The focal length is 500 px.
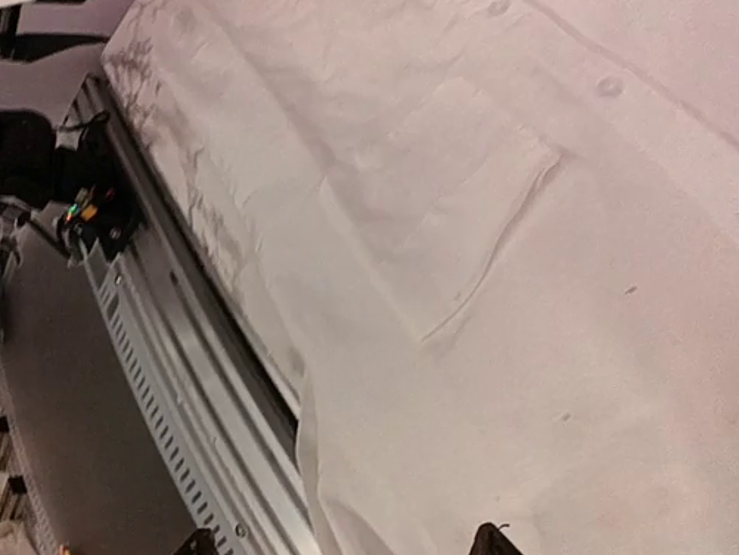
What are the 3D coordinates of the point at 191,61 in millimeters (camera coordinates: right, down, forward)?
(-162, -201, 416)

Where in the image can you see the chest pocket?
[455,220]

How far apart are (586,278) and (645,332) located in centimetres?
3.8

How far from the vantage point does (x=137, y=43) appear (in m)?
0.486

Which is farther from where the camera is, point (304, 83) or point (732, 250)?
point (304, 83)

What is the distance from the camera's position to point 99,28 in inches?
21.74

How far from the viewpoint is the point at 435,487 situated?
252mm

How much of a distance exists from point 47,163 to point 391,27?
0.344 meters

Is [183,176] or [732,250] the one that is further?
[183,176]

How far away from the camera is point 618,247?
217mm

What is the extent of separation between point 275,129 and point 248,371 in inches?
6.87

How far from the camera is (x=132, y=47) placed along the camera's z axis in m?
0.492

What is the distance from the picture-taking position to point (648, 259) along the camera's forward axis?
0.686 ft

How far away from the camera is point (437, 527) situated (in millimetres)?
248

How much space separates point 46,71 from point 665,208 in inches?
28.28

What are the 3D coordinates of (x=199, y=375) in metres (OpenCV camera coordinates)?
(-0.135, 0.078, 0.382)

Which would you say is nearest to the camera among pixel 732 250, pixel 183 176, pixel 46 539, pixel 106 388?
pixel 732 250

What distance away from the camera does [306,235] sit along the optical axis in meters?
0.315
